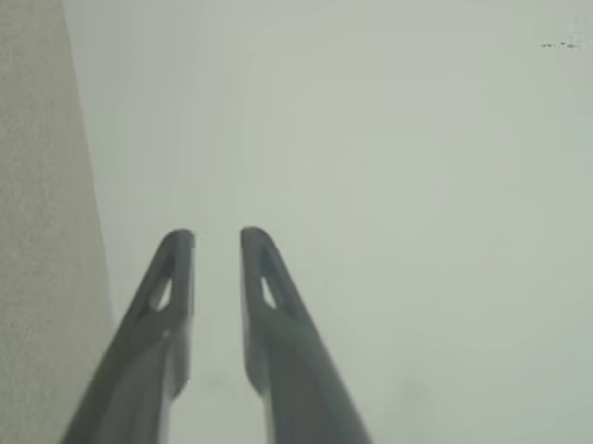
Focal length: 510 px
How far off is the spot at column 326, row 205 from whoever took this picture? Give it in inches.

28.4 inches

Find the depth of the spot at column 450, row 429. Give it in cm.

88.5 centimeters

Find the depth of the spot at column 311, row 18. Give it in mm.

576 millimeters

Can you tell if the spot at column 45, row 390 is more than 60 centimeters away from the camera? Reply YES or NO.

NO

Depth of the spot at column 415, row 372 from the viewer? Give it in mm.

840 millimeters

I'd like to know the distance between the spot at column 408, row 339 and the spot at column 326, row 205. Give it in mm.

269 millimeters

